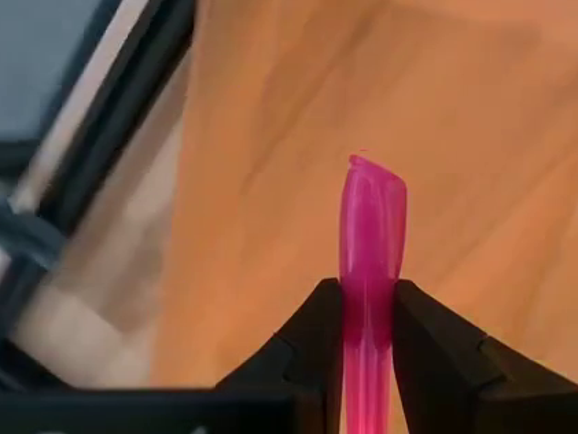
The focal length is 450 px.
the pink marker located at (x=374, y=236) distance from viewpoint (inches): 4
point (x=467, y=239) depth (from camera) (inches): 9
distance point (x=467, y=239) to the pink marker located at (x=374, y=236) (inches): 6
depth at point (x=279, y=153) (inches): 9
